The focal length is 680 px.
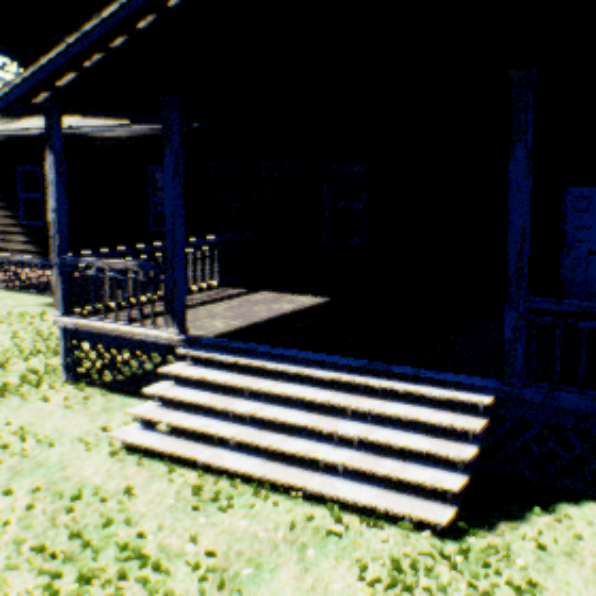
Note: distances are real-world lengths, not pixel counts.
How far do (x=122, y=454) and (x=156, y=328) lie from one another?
2.27m

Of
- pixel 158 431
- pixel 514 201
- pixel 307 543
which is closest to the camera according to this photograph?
pixel 307 543

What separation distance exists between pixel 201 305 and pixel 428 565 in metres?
7.65

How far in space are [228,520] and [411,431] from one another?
7.06 ft

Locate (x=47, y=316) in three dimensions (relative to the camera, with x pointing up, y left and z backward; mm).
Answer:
(-383, 5898, -17038)

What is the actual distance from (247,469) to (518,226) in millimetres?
3963

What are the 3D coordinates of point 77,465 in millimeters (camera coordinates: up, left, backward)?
(-1934, 2532, -8415)

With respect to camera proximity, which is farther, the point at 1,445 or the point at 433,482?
the point at 1,445

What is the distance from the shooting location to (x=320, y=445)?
7761 mm

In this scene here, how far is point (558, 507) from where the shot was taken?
6938mm

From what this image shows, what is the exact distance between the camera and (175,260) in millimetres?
9940

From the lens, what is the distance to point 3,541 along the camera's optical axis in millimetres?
6775

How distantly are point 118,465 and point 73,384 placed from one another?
140 inches

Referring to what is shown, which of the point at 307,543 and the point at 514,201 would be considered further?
the point at 514,201

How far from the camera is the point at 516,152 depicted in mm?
6971

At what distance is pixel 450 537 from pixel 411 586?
36.3 inches

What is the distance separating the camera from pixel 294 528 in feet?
22.2

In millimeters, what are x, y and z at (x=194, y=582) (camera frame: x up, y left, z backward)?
(-2367, 829, -5988)

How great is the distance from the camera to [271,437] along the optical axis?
8.05 m

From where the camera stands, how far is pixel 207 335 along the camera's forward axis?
10.5 meters

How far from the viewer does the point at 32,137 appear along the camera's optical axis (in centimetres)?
1905

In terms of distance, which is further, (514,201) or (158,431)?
(158,431)

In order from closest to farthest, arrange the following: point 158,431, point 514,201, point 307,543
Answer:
point 307,543
point 514,201
point 158,431
